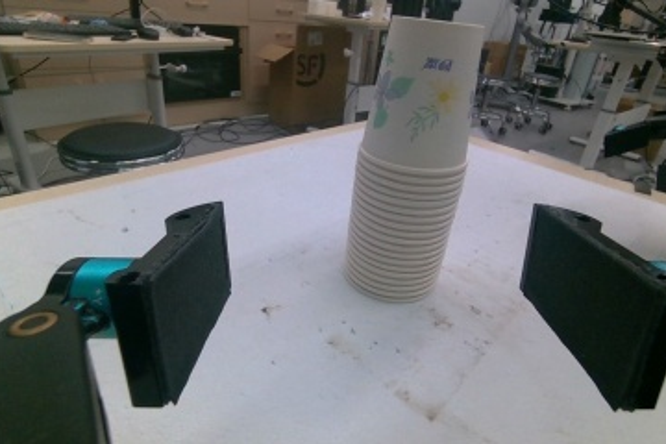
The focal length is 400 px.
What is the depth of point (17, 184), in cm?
153.3
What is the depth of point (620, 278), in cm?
7.2
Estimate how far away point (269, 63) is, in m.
2.769
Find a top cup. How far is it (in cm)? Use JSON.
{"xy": [417, 128], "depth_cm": 22.8}
